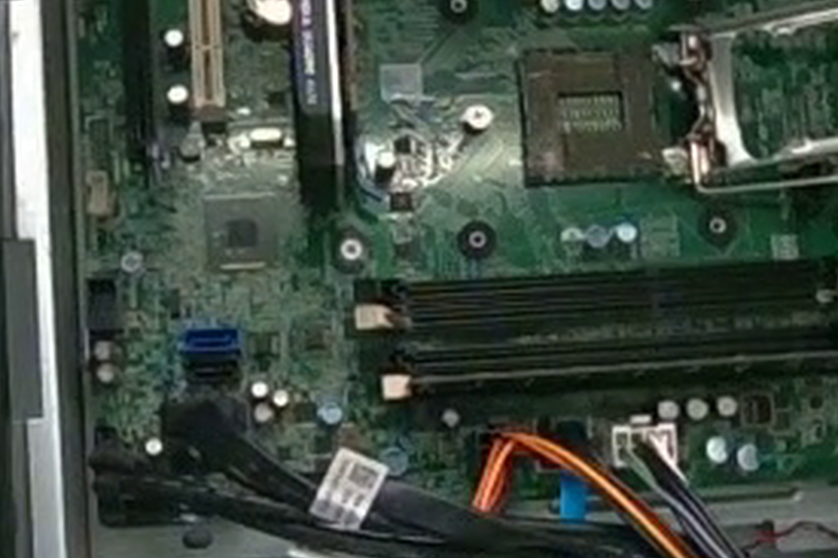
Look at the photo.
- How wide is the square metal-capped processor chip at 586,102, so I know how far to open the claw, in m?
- Approximately 0.040 m.
